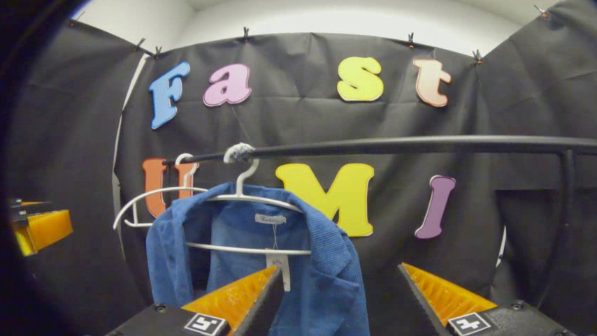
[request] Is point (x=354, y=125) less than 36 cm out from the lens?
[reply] no
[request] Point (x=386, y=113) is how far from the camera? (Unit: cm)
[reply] 79.6 cm
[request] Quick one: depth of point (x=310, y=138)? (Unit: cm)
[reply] 79.2 cm
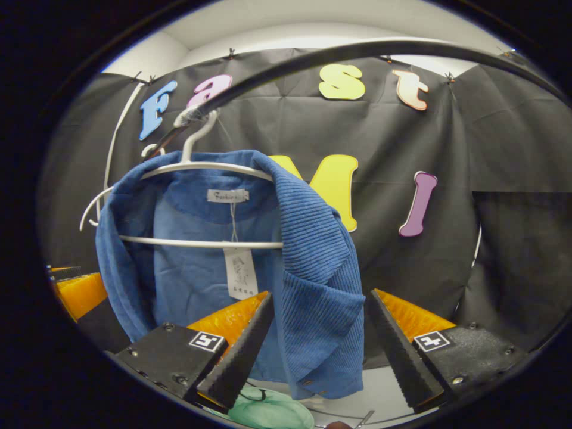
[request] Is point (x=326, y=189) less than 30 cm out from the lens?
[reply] no
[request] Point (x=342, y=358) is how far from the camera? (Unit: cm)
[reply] 17.0 cm
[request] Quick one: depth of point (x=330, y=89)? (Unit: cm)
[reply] 57.1 cm
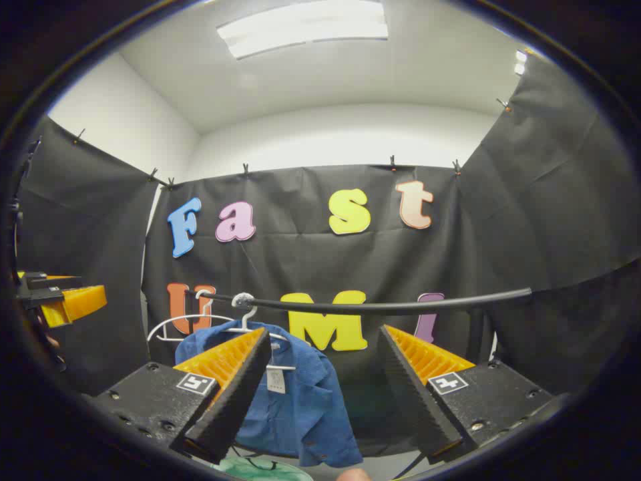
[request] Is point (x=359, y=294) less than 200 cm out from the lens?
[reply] yes
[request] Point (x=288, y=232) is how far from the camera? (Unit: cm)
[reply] 94.7 cm
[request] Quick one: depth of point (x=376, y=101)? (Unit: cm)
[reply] 175.5 cm
